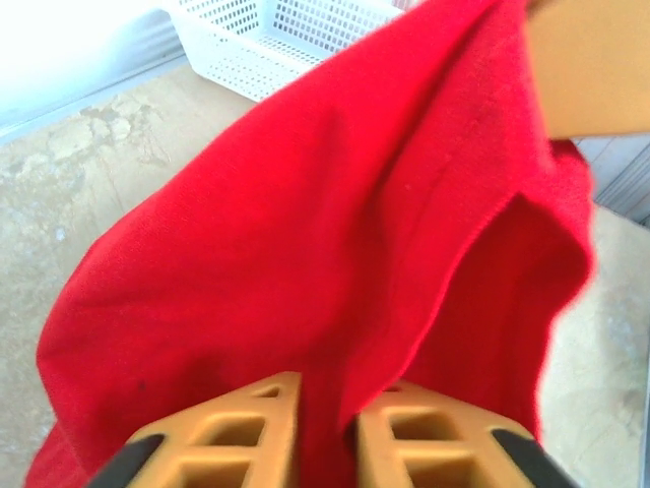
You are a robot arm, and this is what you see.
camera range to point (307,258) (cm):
8.6
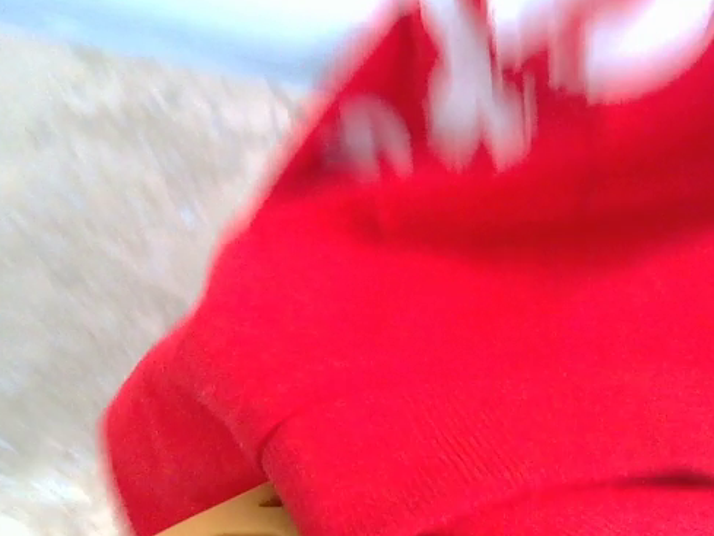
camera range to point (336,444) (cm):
6.8
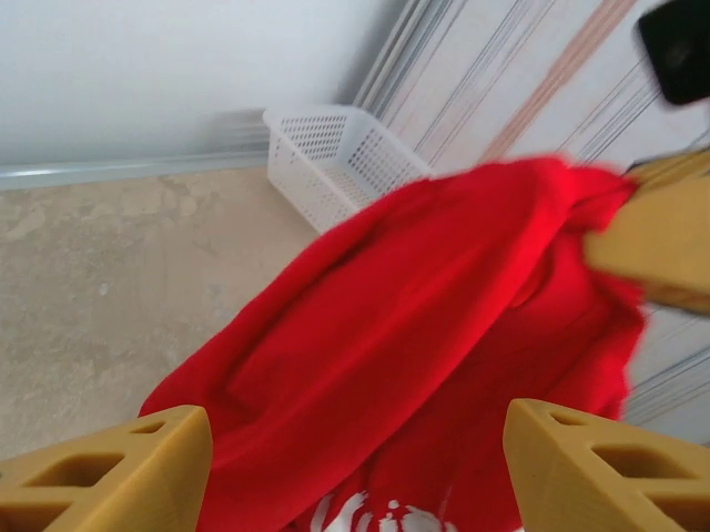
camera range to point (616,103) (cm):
58.5
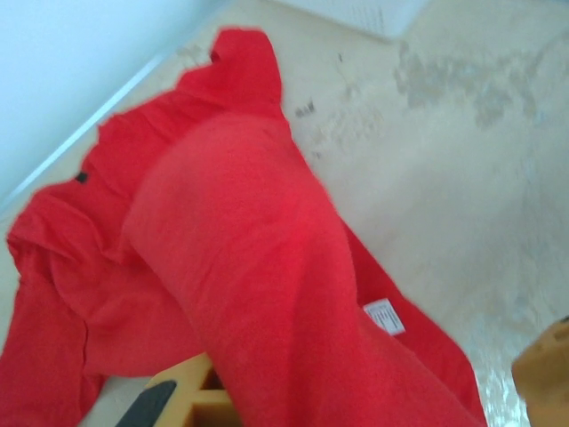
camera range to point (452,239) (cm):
36.6
